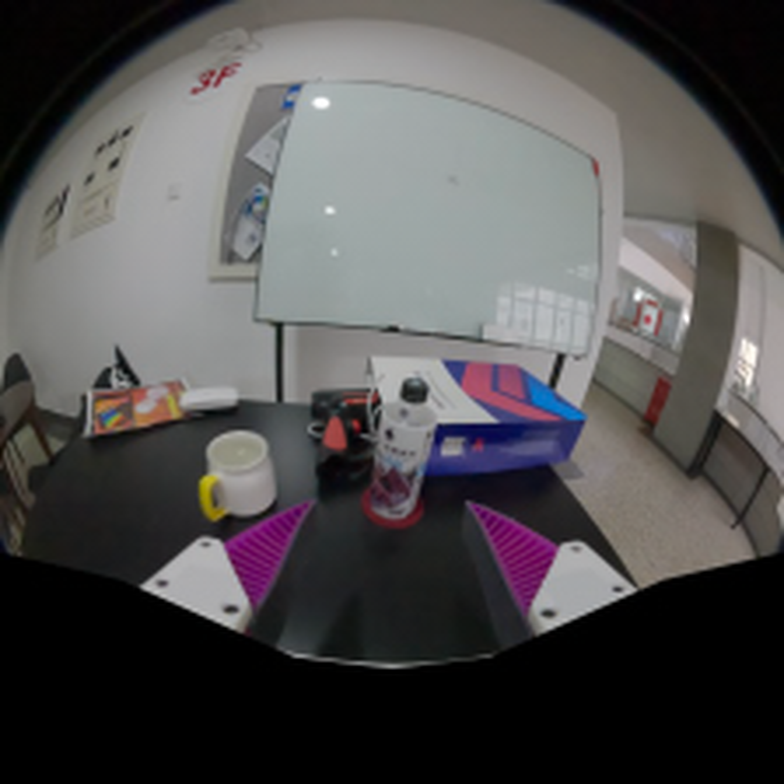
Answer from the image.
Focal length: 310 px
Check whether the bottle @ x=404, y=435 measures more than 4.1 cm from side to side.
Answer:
Yes.
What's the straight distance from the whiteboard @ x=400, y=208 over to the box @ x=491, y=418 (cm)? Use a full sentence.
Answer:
The box @ x=491, y=418 lies at a distance from the whiteboard @ x=400, y=208 of about 66.5 cm.
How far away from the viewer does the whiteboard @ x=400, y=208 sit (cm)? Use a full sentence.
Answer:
Looking through the camera, the whiteboard @ x=400, y=208 is about 78.5 cm away.
